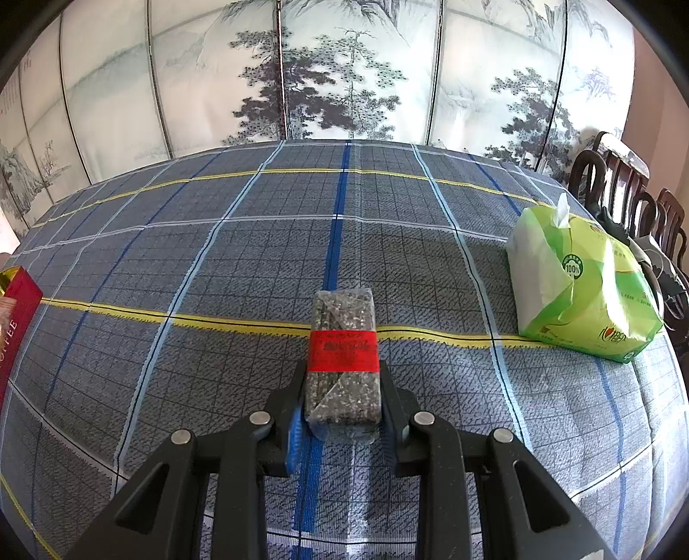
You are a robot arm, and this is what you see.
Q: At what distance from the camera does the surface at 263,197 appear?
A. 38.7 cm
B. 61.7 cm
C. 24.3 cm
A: C
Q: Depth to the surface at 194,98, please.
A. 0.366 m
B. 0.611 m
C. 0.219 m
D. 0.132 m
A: B
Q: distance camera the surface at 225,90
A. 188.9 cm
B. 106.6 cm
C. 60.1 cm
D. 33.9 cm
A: C
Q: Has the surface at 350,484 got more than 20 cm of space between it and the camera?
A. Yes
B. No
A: B
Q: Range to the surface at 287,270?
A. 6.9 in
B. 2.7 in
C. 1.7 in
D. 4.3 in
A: A
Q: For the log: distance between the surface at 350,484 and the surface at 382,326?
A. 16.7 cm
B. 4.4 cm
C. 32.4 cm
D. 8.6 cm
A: D
